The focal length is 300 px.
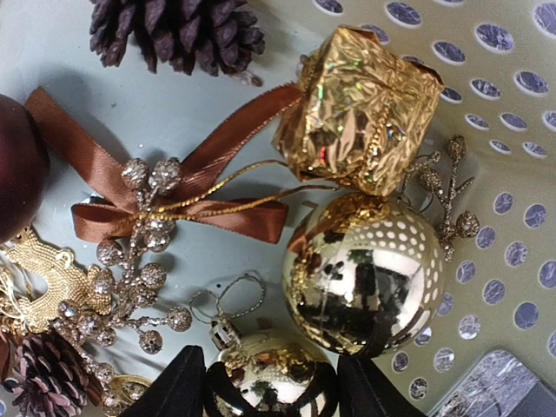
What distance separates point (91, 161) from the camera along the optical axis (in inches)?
3.23

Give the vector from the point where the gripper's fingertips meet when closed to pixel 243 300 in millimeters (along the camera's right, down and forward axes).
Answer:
(-10, -19, 11)

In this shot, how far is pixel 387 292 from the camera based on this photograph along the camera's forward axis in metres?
0.069

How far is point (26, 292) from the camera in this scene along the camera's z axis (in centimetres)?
9.3

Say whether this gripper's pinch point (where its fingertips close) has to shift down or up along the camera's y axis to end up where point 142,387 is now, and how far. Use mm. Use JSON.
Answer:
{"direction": "down", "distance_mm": 28}

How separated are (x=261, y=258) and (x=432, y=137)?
3.00 inches

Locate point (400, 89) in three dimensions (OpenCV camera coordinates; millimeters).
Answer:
(30, -28, 60)

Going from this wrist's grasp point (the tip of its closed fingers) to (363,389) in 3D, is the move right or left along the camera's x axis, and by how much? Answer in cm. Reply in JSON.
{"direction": "right", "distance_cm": 2.3}

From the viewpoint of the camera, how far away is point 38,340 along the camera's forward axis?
0.091 meters

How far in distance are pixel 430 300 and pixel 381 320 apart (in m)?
0.016

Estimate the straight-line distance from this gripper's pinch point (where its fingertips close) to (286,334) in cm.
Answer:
1.1

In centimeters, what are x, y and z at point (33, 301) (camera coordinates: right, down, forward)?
(-9.9, 3.9, 9.3)

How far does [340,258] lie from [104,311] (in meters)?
0.091

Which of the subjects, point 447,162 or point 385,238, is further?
point 447,162

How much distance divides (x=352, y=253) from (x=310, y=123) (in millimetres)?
33

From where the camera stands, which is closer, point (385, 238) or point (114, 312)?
point (385, 238)

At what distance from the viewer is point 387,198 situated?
79mm

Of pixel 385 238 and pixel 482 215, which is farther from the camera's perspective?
pixel 482 215

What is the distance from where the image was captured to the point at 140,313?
0.102 m

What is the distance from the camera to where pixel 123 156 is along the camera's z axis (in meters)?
0.088

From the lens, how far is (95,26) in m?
0.060

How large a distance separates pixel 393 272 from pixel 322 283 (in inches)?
0.73

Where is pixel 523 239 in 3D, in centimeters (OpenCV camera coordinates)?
(8.7, 1.0, 7.6)

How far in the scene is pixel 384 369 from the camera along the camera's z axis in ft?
0.348

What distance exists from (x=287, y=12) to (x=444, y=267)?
0.290ft
